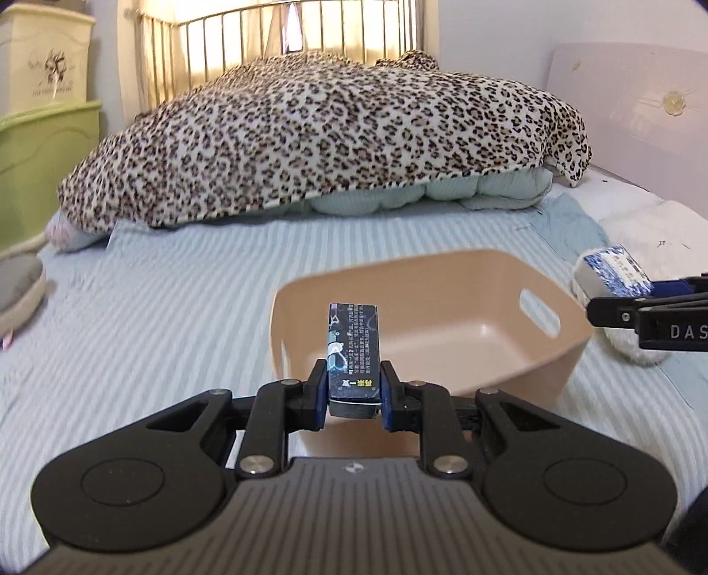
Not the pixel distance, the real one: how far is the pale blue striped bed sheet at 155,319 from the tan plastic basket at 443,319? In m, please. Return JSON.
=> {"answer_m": 0.436}
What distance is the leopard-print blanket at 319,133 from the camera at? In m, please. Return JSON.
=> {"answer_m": 0.673}
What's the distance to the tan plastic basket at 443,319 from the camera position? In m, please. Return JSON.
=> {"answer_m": 0.426}
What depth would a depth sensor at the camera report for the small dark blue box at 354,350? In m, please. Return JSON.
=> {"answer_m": 0.137}
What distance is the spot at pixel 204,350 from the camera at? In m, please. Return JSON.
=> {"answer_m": 0.401}
